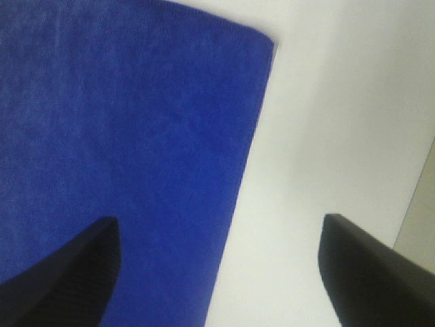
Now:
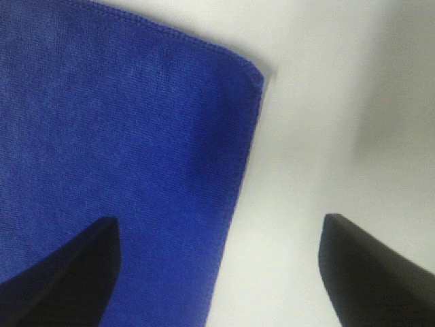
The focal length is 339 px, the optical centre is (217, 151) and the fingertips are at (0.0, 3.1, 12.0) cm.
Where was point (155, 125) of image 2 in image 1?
[204, 79]
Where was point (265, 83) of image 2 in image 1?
[275, 48]
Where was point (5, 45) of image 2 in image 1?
[115, 30]
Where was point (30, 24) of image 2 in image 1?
[132, 17]
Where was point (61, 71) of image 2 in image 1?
[149, 46]
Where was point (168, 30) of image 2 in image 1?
[218, 18]
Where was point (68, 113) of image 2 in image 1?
[151, 73]
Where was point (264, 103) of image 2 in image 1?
[273, 63]
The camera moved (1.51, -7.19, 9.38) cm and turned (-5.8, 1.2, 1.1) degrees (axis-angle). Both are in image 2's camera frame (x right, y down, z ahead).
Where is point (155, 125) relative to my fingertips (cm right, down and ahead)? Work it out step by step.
Same point in image 1: (204, 79)
Lens distortion: small
Without the rotation = (204, 79) rotated by (5.8, -1.2, -1.1) degrees = (195, 42)
Shift in y = 42 - 125 = -83 px
Pixels from centre = 42 - 151 = -109 px
Depth = (focal length * move down - pixels from centre * move ahead) / shift = (339 * (-7.19) - (-109) * 9.38) / (-83) = (-2437.41 - (-1022.42)) / (-83) = -1414.99 / (-83) = 17.0 cm
Right of the camera = (x - centre x) * depth / focal length = (155 - 217) * 17.0 / 339 = -3.1 cm
Down from the camera = (y - centre y) * depth / focal length = (125 - 151) * 17.0 / 339 = -1.3 cm
Offset = (right, down, depth) - fingertips = (-3.1, -1.3, 17.0) - (0.0, 3.1, 12.0) = (-3.1, -4.4, 5.0) cm
Between the fingers? no
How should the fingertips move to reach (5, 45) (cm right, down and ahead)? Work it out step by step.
Same point in image 1: (115, 30)
Lens distortion: small
Without the rotation = (115, 30) rotated by (5.8, -1.2, -1.1) degrees = (100, -9)
Shift in x = 100 - 5 = 95 px
Pixels from centre = 100 - 217 = -117 px
Depth = (focal length * move right - pixels from centre * move ahead) / shift = (339 * 1.51 - (-117) * 9.38) / 95 = (511.89 - (-1097.46)) / 95 = 1609.35 / 95 = 16.9 cm
Right of the camera = (x - centre x) * depth / focal length = (5 - 217) * 16.9 / 339 = -10.6 cm
Down from the camera = (y - centre y) * depth / focal length = (45 - 151) * 16.9 / 339 = -5.3 cm
Offset = (right, down, depth) - fingertips = (-10.6, -5.3, 16.9) - (0.0, 3.1, 12.0) = (-10.6, -8.4, 4.9) cm
Between the fingers? no
